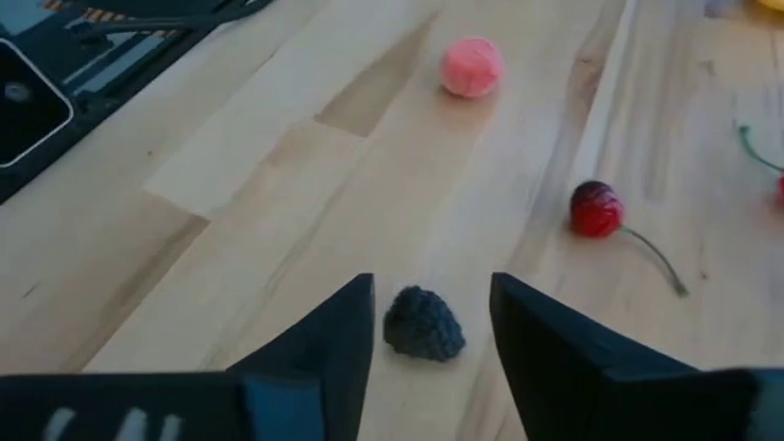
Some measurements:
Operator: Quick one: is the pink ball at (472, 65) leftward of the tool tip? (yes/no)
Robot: No.
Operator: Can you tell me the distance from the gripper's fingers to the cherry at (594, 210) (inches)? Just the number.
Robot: 3.1
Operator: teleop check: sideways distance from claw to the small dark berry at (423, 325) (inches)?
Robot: 0.1 left
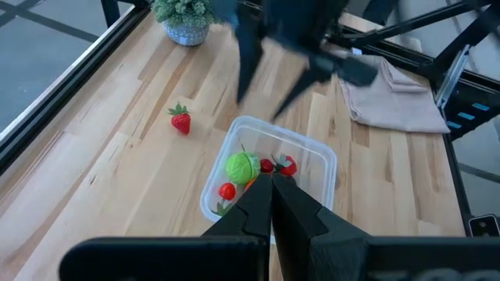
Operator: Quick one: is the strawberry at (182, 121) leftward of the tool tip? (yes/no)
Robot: Yes.
